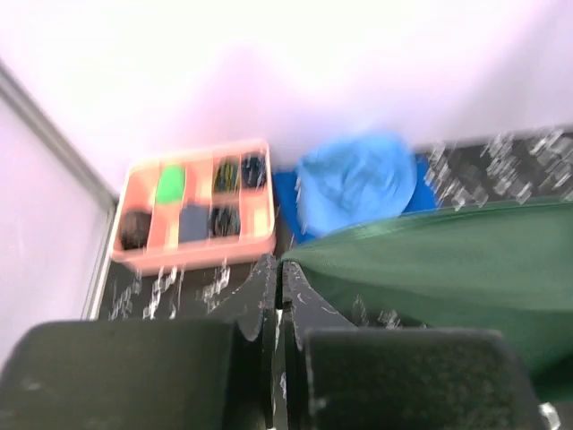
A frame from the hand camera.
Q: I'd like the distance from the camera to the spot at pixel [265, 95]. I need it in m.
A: ~0.645 meters
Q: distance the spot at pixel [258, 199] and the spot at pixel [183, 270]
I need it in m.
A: ~0.204 meters
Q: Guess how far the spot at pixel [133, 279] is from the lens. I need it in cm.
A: ~68.8 centimeters
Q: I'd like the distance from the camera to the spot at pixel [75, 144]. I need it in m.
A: ~0.701 meters
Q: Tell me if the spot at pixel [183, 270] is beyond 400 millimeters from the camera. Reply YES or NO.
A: YES
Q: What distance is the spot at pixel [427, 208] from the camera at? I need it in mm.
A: ~672 millimeters
